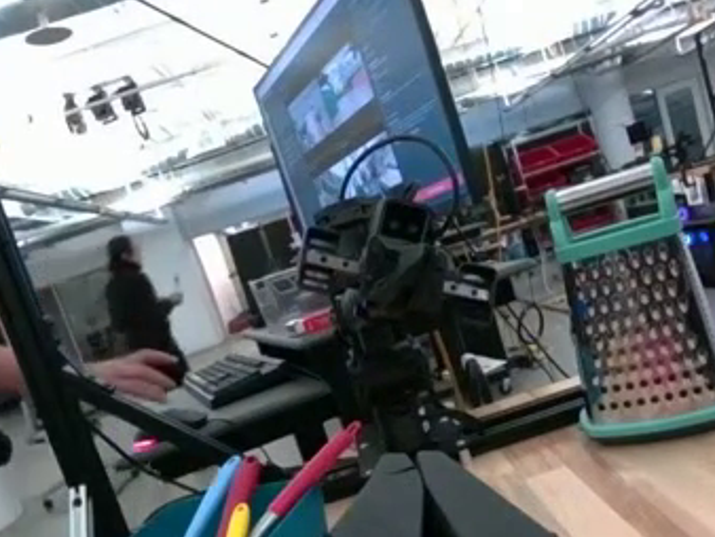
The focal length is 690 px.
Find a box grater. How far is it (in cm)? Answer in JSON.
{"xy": [661, 387], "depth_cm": 64.9}
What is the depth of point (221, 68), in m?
4.928
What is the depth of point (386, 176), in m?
1.180
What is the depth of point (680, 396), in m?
0.644
